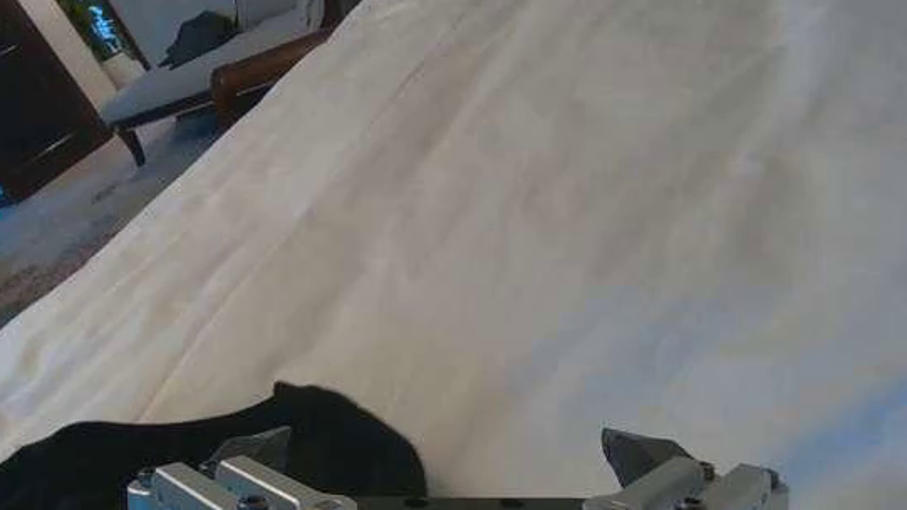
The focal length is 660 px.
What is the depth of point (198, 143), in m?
3.610
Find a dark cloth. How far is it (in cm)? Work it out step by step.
Location: (210, 29)
Endpoints: (166, 51), (231, 19)
Size in pixels = sqrt((231 - 166)^2 + (51 - 19)^2) = 72 px
Real size ≈ 40.3 cm
Depth = focal length * real size / size in pixels = 660 * 40.3 / 72 = 369.4 cm
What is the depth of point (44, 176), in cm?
445.7
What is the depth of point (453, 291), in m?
0.404
